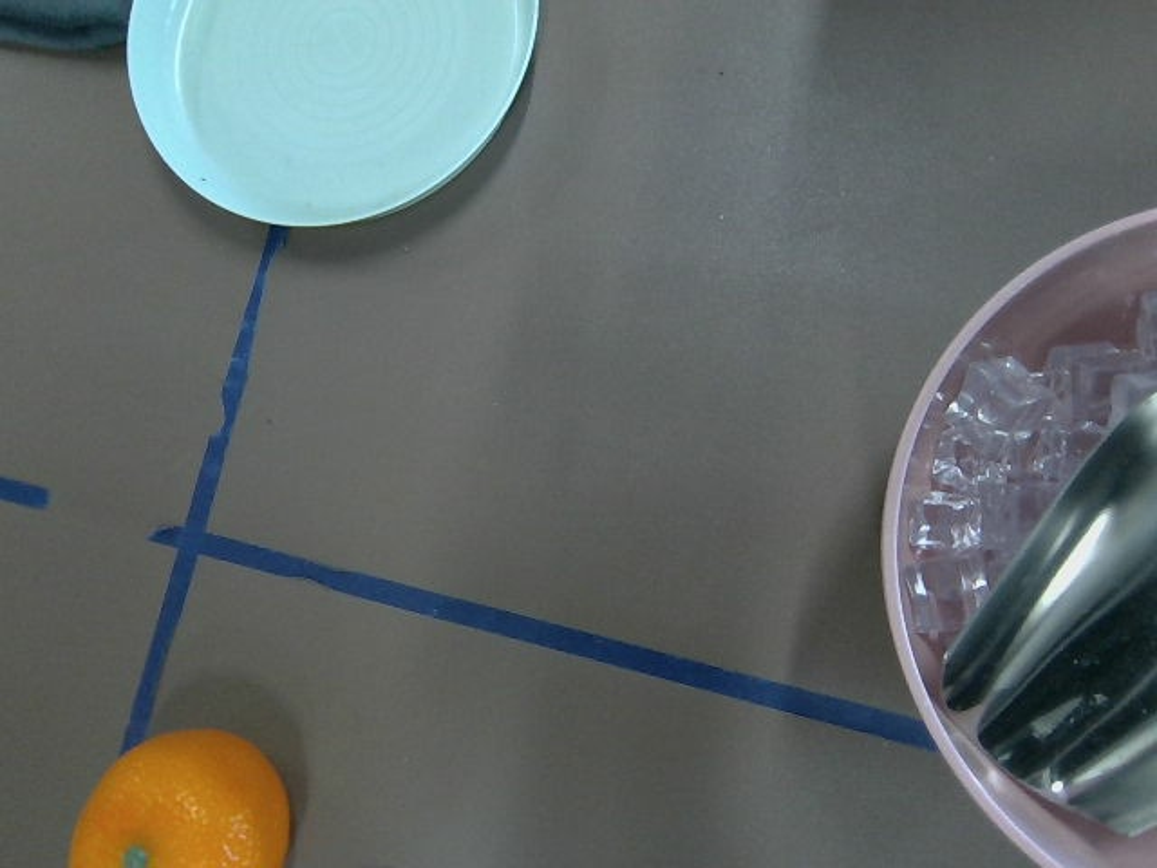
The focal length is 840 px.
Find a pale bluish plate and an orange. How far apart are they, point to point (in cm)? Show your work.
Pale bluish plate: at (302, 113), depth ≈ 37.4 cm
Orange: at (194, 800), depth ≈ 29.6 cm
Difference in the image plane ≈ 27.4 cm
Depth difference = 37.4 - 29.6 = 7.8 cm
Straight-line distance = sqrt(difference in the image plane^2 + depth difference^2) = sqrt(27.4^2 + 7.8^2) = 28.5 cm
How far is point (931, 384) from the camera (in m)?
0.23
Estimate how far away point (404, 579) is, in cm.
34.5
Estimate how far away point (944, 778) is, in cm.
30.6
